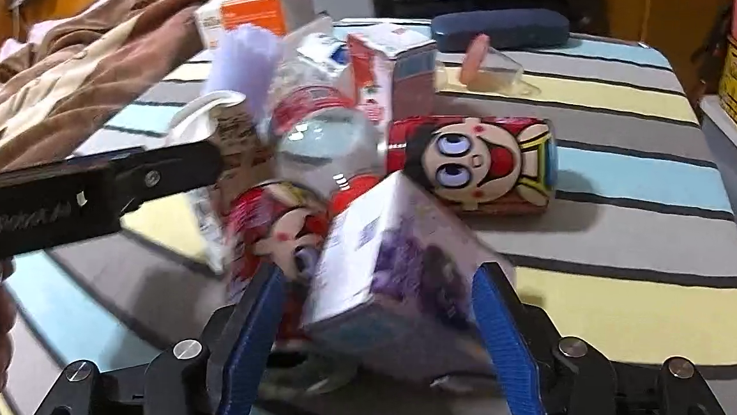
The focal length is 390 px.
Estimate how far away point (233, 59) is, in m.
0.185
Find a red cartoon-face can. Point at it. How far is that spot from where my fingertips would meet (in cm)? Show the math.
Where the fingertips would meet: pixel (376, 284), depth ≈ 12.9 cm
Red cartoon-face can: pixel (481, 164), depth ≈ 17.6 cm
Ahead = object depth − fingertip depth = 17.6 − 12.9 = 4.7 cm
Right of the fingertips ≈ 4.9 cm
Down from the fingertips ≈ -4.2 cm
Total distance = √(ahead² + right² + down²) = √(4.7² + 4.9² + (-4.2)²) = 8.0 cm
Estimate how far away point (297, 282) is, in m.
0.131
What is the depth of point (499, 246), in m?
0.186
